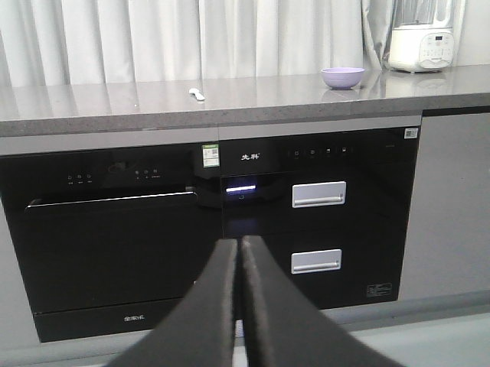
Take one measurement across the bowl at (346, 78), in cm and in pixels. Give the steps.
True size ≈ 11.2 cm
Endpoints: (323, 78), (360, 78)
Size in the image = 360 − 323 = 37 px
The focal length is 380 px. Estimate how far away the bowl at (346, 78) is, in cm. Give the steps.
Distance from the camera = focal length × true size / size in the image = 380 × 11.2 / 37 = 115.0 cm
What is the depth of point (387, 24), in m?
1.634
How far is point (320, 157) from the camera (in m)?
1.107
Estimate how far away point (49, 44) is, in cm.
151.3
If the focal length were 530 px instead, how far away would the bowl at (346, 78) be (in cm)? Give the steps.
Distance from the camera = focal length × true size / size in the image = 530 × 11.2 / 37 = 160.4 cm
